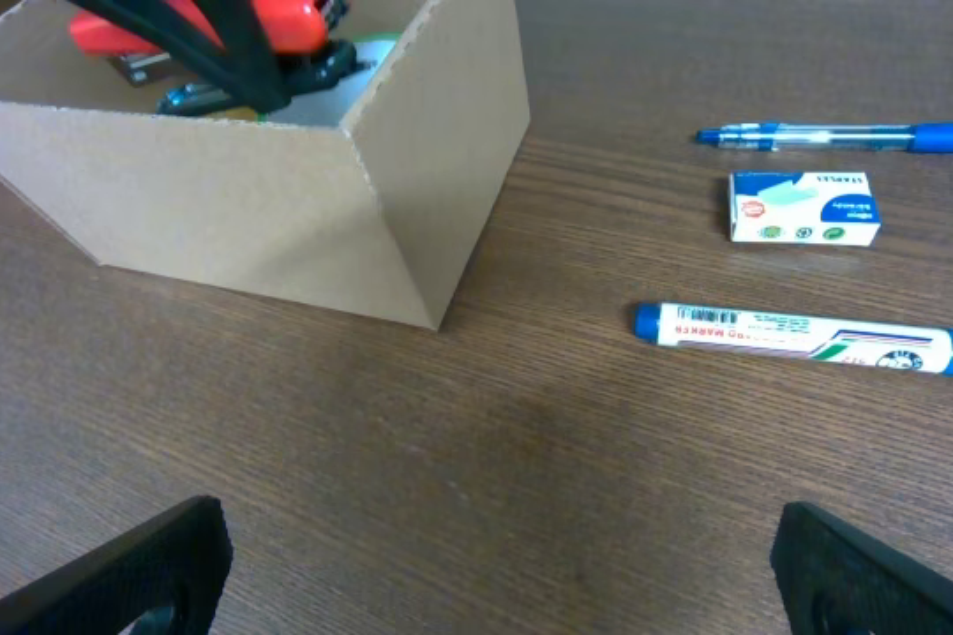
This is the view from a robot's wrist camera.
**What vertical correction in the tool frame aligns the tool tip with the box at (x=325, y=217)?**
up by 0.022 meters

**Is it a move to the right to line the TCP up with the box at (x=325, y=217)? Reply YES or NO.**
NO

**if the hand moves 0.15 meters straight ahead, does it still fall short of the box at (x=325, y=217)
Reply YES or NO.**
NO

